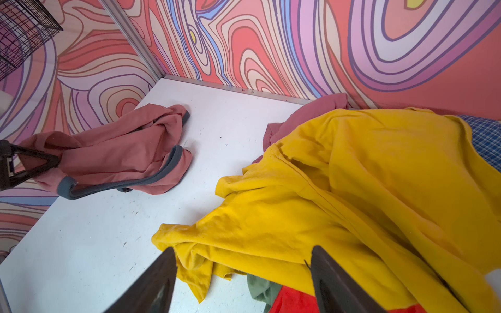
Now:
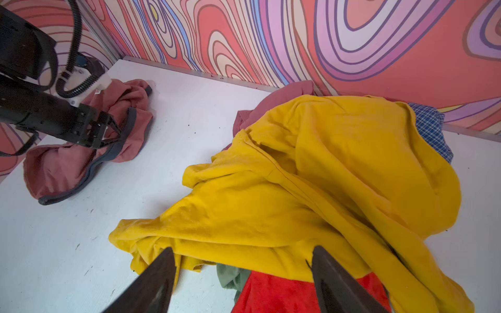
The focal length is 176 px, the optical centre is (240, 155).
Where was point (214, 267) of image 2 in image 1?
[245, 277]
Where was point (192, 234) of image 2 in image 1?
[226, 244]
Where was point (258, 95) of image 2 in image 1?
[288, 107]
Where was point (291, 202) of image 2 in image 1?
[324, 220]
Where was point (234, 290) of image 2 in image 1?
[263, 303]
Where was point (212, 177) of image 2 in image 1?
[243, 189]
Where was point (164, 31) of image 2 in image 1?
[201, 52]
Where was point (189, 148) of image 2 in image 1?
[221, 159]
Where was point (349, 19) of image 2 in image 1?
[387, 30]
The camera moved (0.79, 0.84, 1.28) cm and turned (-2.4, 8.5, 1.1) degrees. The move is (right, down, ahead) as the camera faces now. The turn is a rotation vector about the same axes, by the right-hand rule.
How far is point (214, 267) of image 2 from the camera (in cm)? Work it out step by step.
Same point in image 1: (245, 277)
Lens distortion: small, but non-square pixels can throw off triangulation
Depth ≈ 29.5 cm
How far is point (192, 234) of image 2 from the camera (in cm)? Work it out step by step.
Same point in image 1: (226, 244)
Lens distortion: small, but non-square pixels can throw off triangulation
Depth ≈ 21.3 cm
